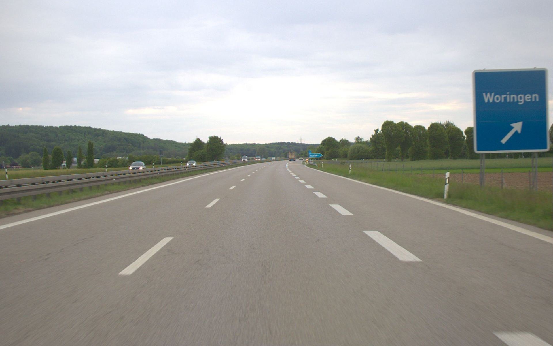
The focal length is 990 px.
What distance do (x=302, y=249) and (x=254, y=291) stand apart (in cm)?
523

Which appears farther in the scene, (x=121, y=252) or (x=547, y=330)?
(x=121, y=252)

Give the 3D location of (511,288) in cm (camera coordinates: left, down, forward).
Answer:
(-280, 140, 1167)

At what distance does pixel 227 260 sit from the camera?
1488 cm

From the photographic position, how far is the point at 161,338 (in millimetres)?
8420

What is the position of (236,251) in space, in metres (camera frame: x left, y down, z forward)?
(0.63, 1.34, 16.23)

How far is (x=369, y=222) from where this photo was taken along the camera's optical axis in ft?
76.8

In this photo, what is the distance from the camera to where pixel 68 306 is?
1018 cm

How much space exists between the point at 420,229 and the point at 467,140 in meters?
16.7

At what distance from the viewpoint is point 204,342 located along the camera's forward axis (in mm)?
8264

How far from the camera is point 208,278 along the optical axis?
12.5m

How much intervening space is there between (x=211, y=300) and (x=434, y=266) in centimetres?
446

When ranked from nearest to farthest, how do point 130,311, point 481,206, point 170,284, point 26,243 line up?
point 130,311, point 170,284, point 26,243, point 481,206

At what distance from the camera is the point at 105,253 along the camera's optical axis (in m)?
15.8

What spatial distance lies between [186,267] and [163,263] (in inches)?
21.9

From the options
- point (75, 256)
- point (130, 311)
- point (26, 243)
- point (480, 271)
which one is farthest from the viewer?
point (26, 243)

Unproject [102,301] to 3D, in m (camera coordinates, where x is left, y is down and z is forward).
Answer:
(1.84, 1.40, 10.56)

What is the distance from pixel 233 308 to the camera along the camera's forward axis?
396 inches

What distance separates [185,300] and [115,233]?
9307mm

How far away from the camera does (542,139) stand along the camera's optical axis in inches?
1453

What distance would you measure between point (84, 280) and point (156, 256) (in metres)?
3.10

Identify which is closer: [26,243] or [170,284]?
[170,284]

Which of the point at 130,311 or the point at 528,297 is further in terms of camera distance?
the point at 528,297
